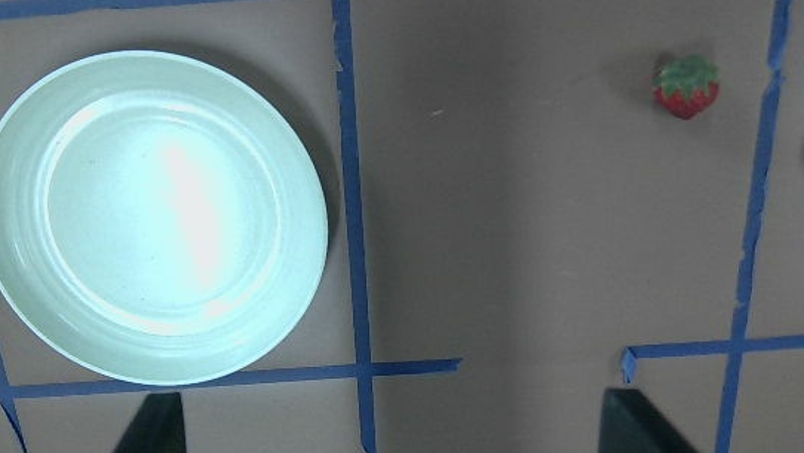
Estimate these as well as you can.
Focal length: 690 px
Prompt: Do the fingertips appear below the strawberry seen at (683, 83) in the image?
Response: yes

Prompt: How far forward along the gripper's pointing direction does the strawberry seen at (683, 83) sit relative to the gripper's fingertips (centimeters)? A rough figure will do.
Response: 22 centimeters

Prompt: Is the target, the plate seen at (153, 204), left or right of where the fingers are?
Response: left

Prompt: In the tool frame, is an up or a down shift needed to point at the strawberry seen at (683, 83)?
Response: up

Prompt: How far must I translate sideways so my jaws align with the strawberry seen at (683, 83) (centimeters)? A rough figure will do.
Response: right by 16 centimeters

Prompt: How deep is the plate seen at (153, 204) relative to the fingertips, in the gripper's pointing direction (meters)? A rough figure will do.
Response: 0.25 meters

